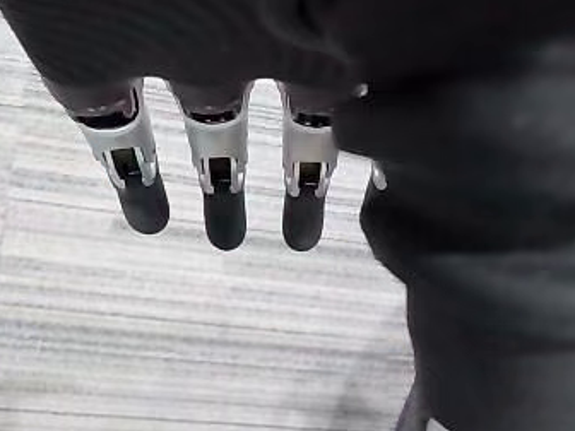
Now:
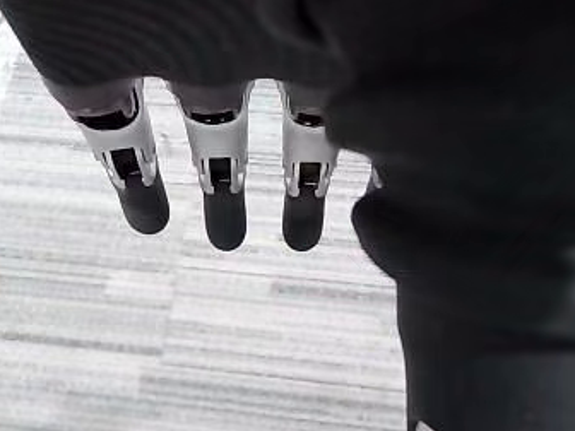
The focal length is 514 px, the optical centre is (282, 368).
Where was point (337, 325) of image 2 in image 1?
[181, 264]
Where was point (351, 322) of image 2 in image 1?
[196, 261]
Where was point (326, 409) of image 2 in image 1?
[170, 347]
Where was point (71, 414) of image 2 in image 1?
out of view
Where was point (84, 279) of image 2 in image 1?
out of view
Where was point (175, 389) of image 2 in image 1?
[9, 329]
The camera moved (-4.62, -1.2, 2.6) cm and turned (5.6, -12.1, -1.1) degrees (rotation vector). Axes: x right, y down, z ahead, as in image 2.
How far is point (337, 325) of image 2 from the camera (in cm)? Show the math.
Match in image 1: (181, 264)
Lens distortion: small
Corrected for the turn = (181, 264) rotated by (-5.6, 12.1, 1.1) degrees = (293, 316)
Parallax in x = 293 - 337 = -44 px
Pixels from centre = 293 - 282 = 11 px
Depth = (focal length * move right - pixels from centre * move ahead) / parallax = (514 * (-4.62) - 11 * 2.6) / (-44) = (-2374.68 - 28.6) / (-44) = -2403.28 / (-44) = 54.6 cm
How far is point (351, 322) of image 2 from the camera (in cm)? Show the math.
Match in image 1: (196, 261)
Lens distortion: small
Corrected for the turn = (196, 261) rotated by (-5.6, 12.1, 1.1) degrees = (307, 313)
Parallax in x = 307 - 351 = -44 px
Pixels from centre = 307 - 282 = 25 px
Depth = (focal length * move right - pixels from centre * move ahead) / parallax = (514 * (-4.62) - 25 * 2.6) / (-44) = (-2374.68 - 65) / (-44) = -2439.68 / (-44) = 55.4 cm
